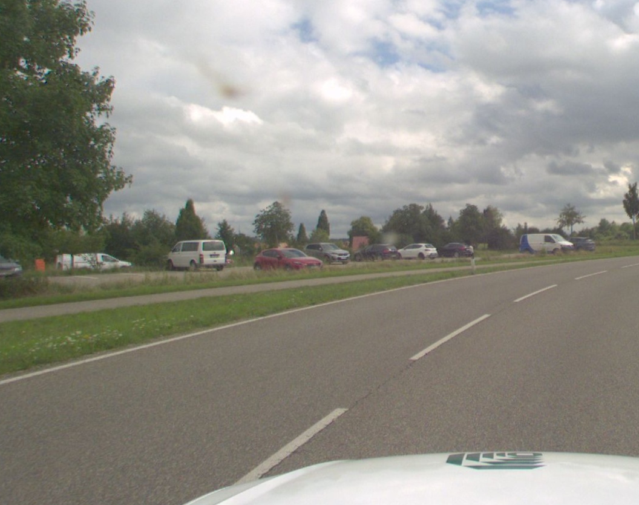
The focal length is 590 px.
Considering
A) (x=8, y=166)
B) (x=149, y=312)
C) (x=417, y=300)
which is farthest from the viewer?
(x=8, y=166)

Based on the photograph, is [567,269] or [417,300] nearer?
[417,300]

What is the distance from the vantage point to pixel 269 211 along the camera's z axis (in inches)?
1894

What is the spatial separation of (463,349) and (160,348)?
13.2ft

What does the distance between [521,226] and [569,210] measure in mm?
6382

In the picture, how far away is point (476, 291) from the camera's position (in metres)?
14.3

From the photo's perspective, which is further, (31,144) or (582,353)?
(31,144)

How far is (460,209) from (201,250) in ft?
96.0

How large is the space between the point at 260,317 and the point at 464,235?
51037 mm

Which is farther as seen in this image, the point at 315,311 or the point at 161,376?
the point at 315,311

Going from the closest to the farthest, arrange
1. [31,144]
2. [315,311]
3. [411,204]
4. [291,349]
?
[291,349], [315,311], [31,144], [411,204]

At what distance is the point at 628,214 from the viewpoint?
65.5 metres

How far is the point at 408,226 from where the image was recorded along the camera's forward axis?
192 feet

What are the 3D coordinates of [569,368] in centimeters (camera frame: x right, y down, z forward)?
(277, 129, 609)

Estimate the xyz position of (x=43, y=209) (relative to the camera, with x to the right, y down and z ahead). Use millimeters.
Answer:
(-6690, -1136, 17827)

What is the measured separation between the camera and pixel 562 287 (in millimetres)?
14503

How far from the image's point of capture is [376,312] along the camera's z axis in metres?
11.3

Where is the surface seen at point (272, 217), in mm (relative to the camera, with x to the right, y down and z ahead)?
(-2946, -2686, 47488)

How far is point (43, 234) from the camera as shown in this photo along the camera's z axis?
1797 cm

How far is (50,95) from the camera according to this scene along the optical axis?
16303 millimetres

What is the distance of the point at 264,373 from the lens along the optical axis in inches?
267

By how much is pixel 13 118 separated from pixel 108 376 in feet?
41.7

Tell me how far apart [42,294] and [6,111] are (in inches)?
204
